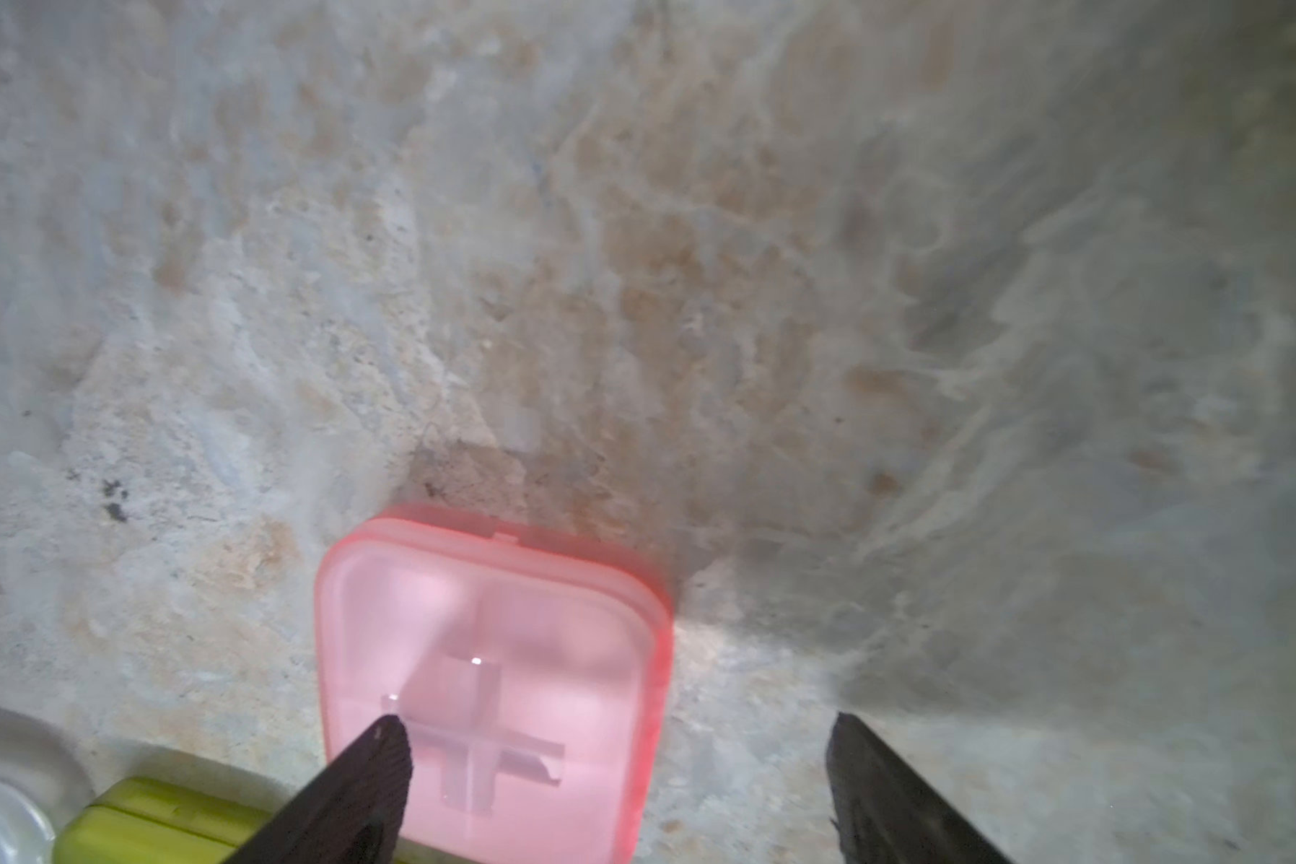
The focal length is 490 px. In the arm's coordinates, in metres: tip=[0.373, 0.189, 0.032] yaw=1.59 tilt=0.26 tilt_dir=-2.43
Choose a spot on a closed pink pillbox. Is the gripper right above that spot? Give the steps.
Closed pink pillbox: at (493, 661)
Spot straight below the gripper: (615, 721)
Gap right in the image ≈ -0.026 m
Gap up in the image ≈ 0.008 m
Image right, in the arm's axes = (cos(yaw), sin(yaw)) = (cos(1.59), sin(1.59)) = (-0.019, 1.000)
Image up, in the arm's axes = (-sin(yaw), cos(yaw)) = (-1.000, -0.019)
Move = gap right * image right + gap up * image up = -0.026 * (-0.019, 1.000) + 0.008 * (-1.000, -0.019) = (-0.008, -0.026) m
New position = tip + move = (0.373, 0.189) + (-0.008, -0.026) = (0.365, 0.163) m
Distance to move = sqrt((-0.008)^2 + (-0.026)^2) = 0.027 m
Lined up (within 0.02 m)? 0.027 >= 0.02, so no
